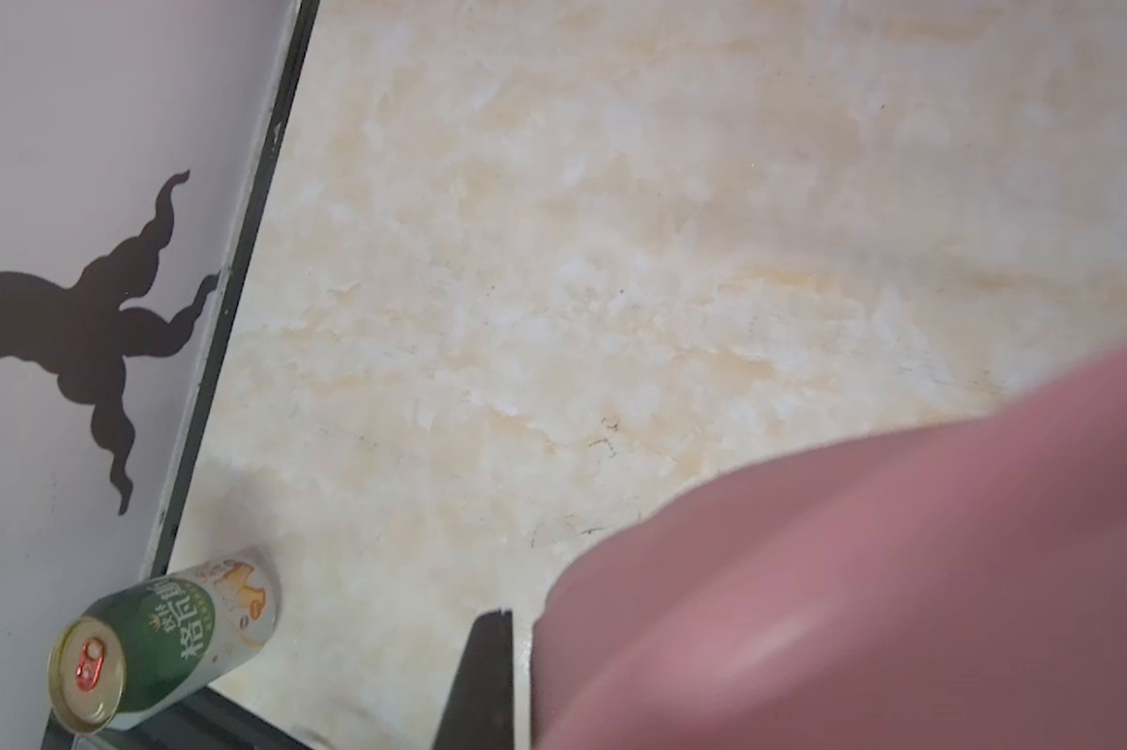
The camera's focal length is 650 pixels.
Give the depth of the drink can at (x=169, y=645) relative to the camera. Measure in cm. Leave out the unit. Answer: 35.5
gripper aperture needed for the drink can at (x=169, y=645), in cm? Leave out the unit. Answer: 6.6
